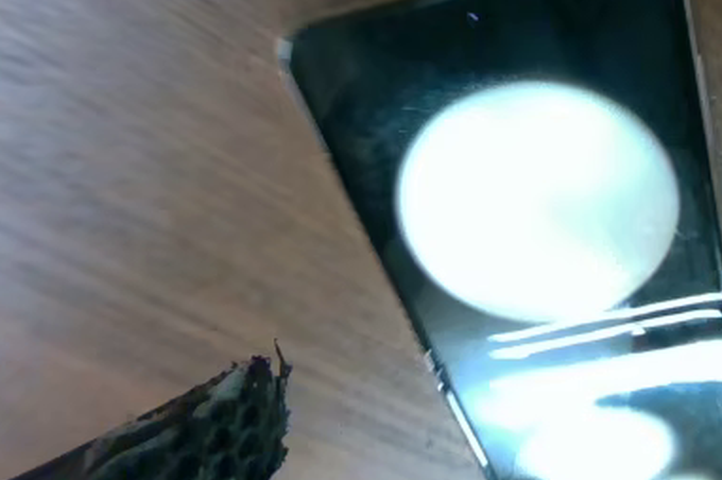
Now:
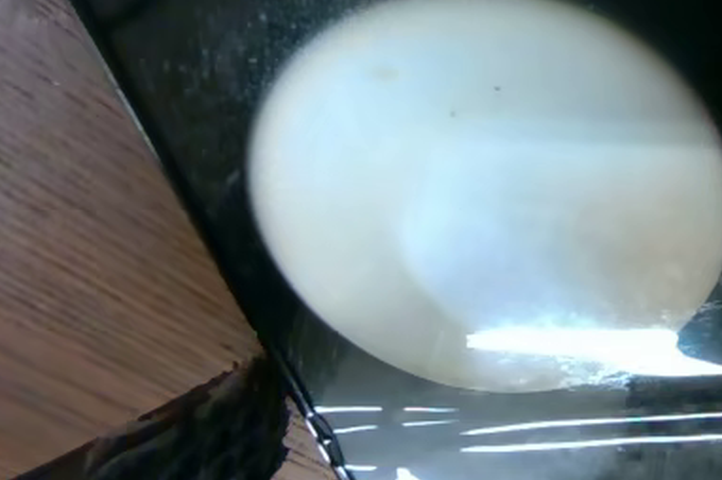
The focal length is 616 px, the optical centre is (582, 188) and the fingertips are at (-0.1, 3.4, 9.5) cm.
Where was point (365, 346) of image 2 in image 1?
[461, 296]
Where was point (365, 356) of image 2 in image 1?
[462, 305]
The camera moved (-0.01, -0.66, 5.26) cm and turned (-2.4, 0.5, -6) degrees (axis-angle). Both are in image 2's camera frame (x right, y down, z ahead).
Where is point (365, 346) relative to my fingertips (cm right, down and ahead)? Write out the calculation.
In image 1: (461, 296)
Lens distortion: small
With the camera's turn undone = (461, 296) rotated by (2.4, -0.5, 6) degrees = (447, 256)
Disparity in y = 256 - 346 = -90 px
Pixels from centre = 256 - 188 = 68 px
Depth = (focal length × move down - pixels from centre × move ahead) / disparity = (616 × (-0.66) - 68 × 5.26) / (-90) = (-406.56 - 357.68) / (-90) = -764.24 / (-90) = 8.5 cm
Right of the camera = (x - centre x) × depth / focal length = (365 - 582) × 8.5 / 616 = -3.0 cm
Down from the camera = (y - centre y) × depth / focal length = (346 - 188) × 8.5 / 616 = 2.2 cm
Offset = (right, down, depth) - fingertips = (-3.0, 2.2, 8.5) - (-0.1, 3.4, 9.5) = (-2.9, -1.2, -1.0) cm
Between the fingers? maybe
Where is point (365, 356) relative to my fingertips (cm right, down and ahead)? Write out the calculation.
In image 1: (462, 305)
Lens distortion: small
With the camera's turn undone = (462, 305) rotated by (2.4, -0.5, 6) degrees = (447, 265)
Disparity in y = 265 - 356 = -91 px
Pixels from centre = 265 - 188 = 77 px
Depth = (focal length × move down - pixels from centre × move ahead) / disparity = (616 × (-0.66) - 77 × 5.26) / (-91) = (-406.56 - 405.02) / (-91) = -811.58 / (-91) = 8.9 cm
Right of the camera = (x - centre x) × depth / focal length = (365 - 582) × 8.9 / 616 = -3.1 cm
Down from the camera = (y - centre y) × depth / focal length = (356 - 188) × 8.9 / 616 = 2.4 cm
Offset = (right, down, depth) - fingertips = (-3.1, 2.4, 8.9) - (-0.1, 3.4, 9.5) = (-3.0, -1.0, -0.6) cm
Between the fingers? maybe
